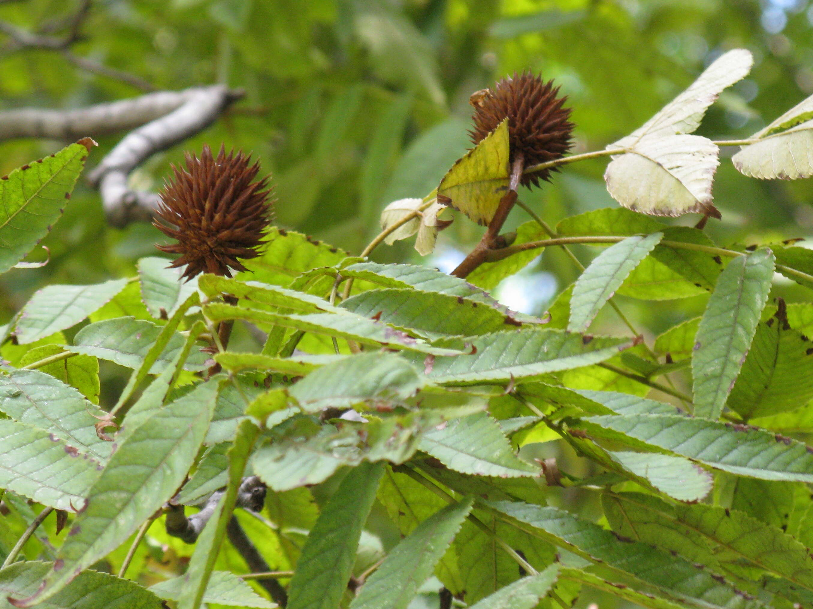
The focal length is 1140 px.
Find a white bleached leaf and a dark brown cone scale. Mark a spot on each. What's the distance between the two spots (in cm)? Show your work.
White bleached leaf: pixel (693, 99), depth: about 26.5 cm
Dark brown cone scale: pixel (213, 213), depth: about 28.6 cm
Offset across the image: about 11.7 cm
Depth offset = 28.6 - 26.5 = 2.1 cm
Distance = sqrt(offset across the image^2 + depth offset^2) = sqrt(11.7^2 + 2.1^2) = 11.9 cm
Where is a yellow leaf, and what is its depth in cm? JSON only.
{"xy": [479, 178], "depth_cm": 26.9}
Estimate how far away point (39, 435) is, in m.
0.233
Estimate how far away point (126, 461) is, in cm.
20.7
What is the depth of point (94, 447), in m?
0.234
